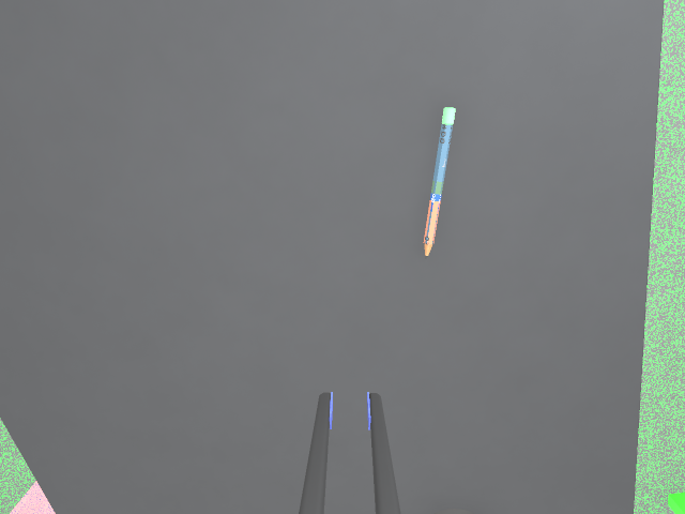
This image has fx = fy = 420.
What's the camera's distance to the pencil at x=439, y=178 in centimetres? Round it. approx. 38 centimeters
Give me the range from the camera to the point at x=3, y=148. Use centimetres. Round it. approx. 38 centimeters
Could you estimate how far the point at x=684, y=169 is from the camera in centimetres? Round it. approx. 105 centimeters
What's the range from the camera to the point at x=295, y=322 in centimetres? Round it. approx. 44 centimeters
